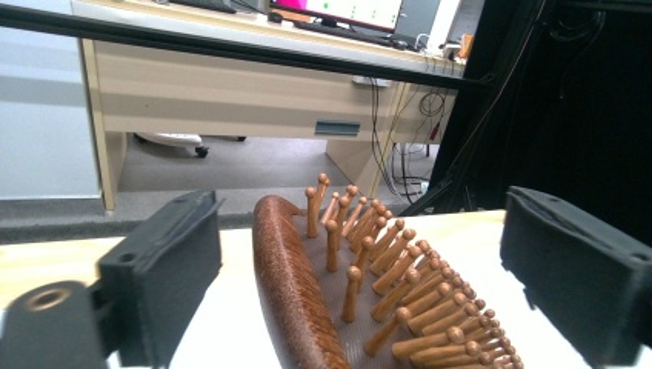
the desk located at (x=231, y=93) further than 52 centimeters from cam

Yes.

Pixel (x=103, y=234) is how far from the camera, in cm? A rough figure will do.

118 centimeters.

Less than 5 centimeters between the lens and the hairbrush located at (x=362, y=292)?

No.

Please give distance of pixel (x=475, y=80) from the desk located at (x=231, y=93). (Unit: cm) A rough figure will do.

90 centimeters.

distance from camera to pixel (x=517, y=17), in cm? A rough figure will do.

114 centimeters.

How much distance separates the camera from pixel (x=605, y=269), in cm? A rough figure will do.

6 centimeters.

